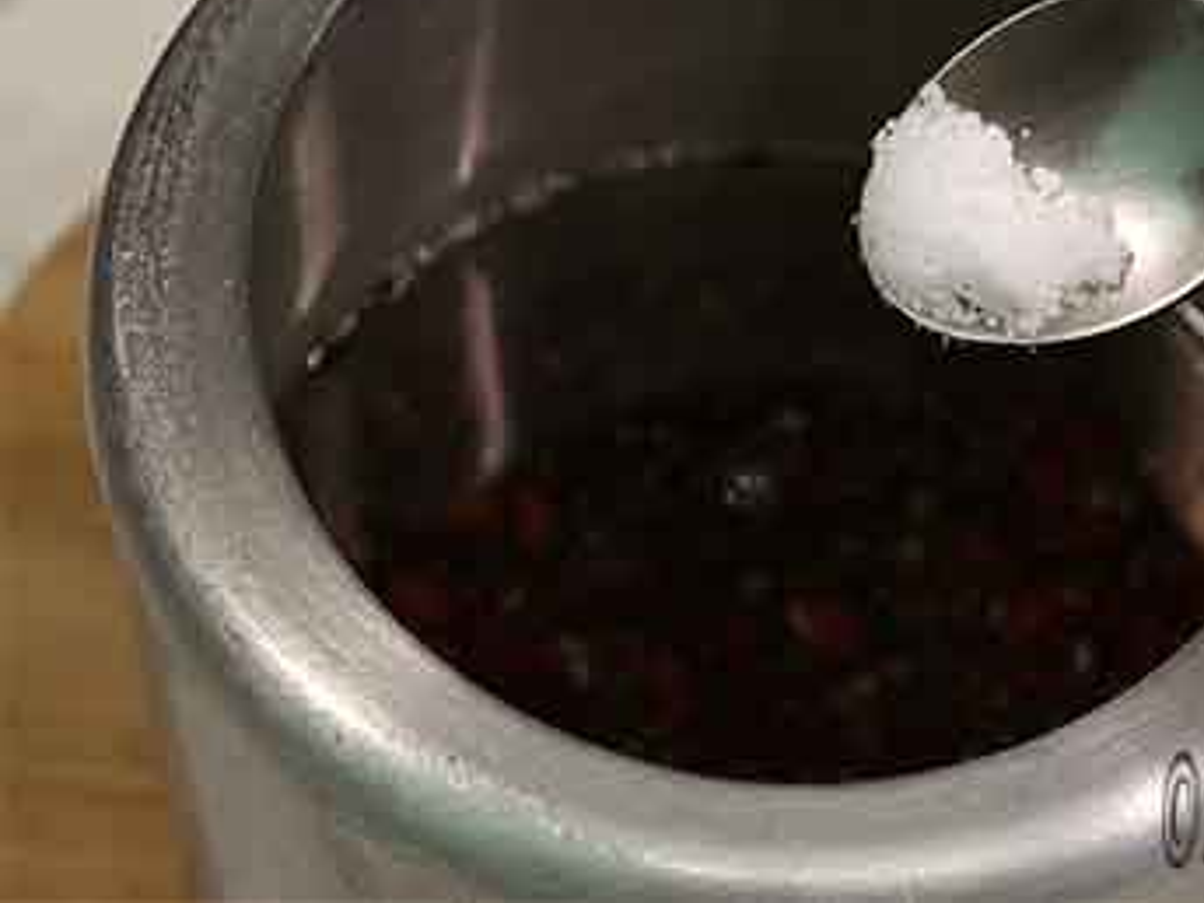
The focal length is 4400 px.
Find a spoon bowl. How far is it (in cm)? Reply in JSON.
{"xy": [1132, 134], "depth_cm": 45.4}
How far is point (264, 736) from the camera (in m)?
0.428
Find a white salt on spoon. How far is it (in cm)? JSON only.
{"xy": [981, 225], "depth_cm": 44.6}
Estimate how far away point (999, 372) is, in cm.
54.2
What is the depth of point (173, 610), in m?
0.434
